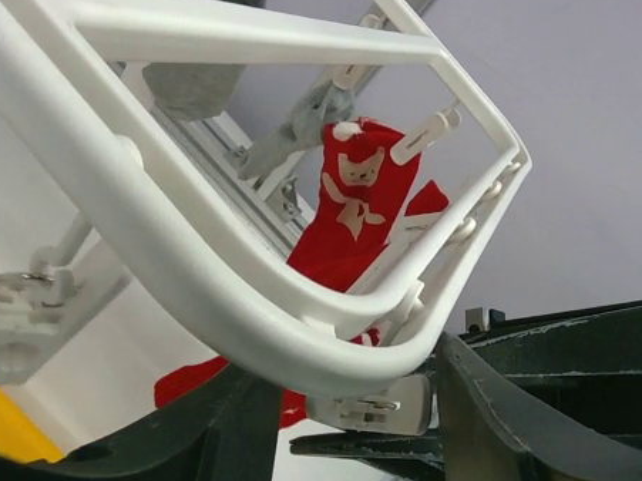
At which pixel can you see a frame bar, and how far away, in millimetres? Answer: <246, 319>, 88 mm
